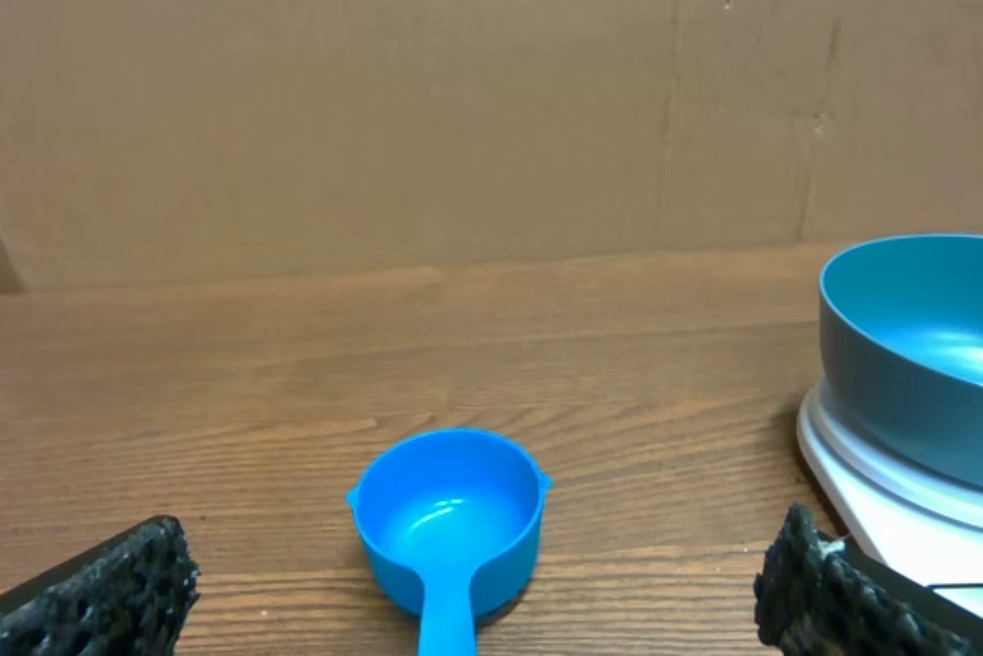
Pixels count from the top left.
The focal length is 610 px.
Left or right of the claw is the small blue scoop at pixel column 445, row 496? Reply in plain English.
For alignment with the small blue scoop, the direction of travel is left.
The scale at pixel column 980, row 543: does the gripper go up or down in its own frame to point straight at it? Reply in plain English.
In gripper coordinates, pointing straight at the scale at pixel column 980, row 543 requires the gripper to move down.
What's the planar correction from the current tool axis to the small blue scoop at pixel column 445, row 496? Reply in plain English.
Aligning the claw with the small blue scoop at pixel column 445, row 496 in the end effector's frame takes 22 mm to the left and 143 mm down.
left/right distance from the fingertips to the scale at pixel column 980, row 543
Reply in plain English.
Taken left-right from the claw, the scale is located 214 mm to the right.
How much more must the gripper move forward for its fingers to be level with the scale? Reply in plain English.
Projected onto the approach axis, the distance from the fingertips to the scale comes to 124 mm.
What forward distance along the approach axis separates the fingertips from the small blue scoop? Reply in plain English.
Projected onto the approach axis, the distance from the fingertips to the small blue scoop comes to 179 mm.
